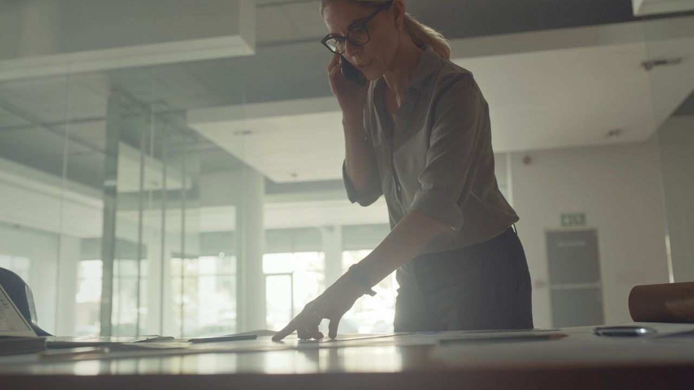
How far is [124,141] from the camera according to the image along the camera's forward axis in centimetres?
484

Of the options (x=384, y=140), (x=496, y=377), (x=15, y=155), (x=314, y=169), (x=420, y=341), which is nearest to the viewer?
(x=496, y=377)

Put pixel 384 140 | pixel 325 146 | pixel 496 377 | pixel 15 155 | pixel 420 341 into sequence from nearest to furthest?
pixel 496 377 → pixel 420 341 → pixel 384 140 → pixel 15 155 → pixel 325 146

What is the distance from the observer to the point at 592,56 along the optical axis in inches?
197

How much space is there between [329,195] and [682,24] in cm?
746

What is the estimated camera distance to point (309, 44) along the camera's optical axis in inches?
229

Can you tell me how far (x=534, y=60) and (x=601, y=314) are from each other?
420 centimetres

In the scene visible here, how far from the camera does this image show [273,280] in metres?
13.4

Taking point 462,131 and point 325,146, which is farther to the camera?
point 325,146

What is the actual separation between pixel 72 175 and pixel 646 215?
23.5 feet

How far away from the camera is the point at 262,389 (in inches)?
11.4

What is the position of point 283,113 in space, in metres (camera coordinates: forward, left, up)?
(6.33, 0.72, 0.92)

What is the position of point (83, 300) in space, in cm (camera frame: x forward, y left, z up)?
(456, 213, -86)

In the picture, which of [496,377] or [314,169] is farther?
[314,169]

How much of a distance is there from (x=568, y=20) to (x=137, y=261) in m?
4.60

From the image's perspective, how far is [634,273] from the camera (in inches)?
302

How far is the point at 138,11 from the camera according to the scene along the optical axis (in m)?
4.34

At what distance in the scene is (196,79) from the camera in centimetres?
470

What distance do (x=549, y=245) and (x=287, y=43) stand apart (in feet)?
15.3

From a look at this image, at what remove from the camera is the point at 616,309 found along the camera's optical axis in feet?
24.9

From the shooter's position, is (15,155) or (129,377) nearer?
(129,377)

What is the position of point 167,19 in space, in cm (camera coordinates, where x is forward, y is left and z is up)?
(431, 137, 134)

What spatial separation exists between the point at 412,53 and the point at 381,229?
12.0 meters
